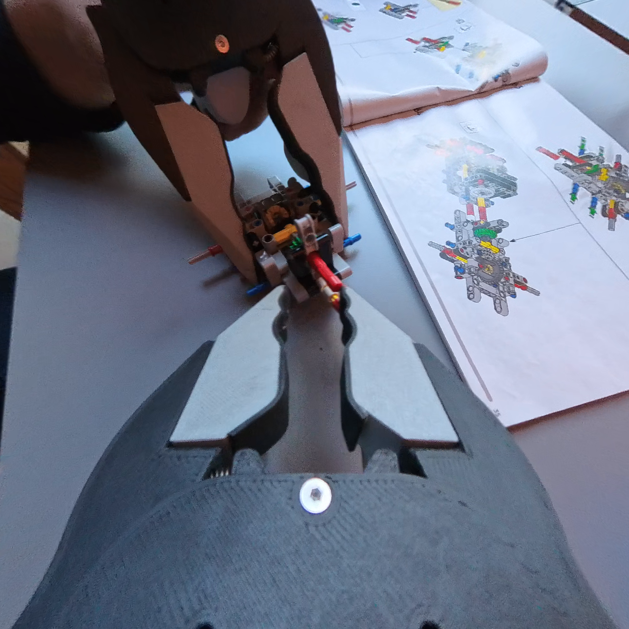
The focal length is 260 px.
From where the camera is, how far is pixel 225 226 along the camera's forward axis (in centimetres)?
14.8

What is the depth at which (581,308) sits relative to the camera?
6.40 inches

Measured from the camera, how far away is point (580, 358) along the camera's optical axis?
0.152m

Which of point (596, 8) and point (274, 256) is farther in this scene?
point (596, 8)

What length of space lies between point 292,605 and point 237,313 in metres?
0.156

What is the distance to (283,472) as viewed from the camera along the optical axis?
5.62 inches

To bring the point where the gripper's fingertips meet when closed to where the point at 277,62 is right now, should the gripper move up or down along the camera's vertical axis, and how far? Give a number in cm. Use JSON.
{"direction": "up", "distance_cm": 11.3}

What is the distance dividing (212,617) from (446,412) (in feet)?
0.203

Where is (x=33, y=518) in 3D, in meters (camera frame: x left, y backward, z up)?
(0.151, -0.142, -0.109)

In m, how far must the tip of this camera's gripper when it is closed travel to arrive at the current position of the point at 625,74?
0.368

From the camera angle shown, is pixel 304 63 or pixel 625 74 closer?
pixel 304 63

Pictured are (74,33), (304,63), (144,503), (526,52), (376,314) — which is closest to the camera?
(144,503)

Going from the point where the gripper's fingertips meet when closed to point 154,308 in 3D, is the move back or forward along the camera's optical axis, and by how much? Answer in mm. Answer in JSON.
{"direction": "forward", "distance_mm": 33}

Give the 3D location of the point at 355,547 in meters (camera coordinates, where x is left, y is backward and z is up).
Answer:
(-0.007, -0.043, -0.038)

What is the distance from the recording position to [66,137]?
26.5cm

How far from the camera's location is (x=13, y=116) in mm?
220

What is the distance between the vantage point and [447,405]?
2.84 inches

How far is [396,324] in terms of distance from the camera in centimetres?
17.0

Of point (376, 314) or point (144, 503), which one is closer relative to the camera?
point (144, 503)

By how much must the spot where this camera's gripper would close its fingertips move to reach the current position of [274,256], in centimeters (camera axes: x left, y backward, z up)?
(2.5, -1.8, 2.4)

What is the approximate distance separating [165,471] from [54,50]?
0.950ft

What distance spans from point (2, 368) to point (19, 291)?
2.67 inches

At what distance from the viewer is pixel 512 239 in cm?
18.4

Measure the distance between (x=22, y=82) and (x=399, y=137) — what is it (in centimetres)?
29.6

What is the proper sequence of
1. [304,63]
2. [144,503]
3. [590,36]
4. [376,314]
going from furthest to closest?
1. [590,36]
2. [304,63]
3. [376,314]
4. [144,503]

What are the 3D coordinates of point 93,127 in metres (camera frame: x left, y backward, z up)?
(0.200, -0.239, 0.170)

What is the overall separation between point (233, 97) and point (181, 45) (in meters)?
0.037
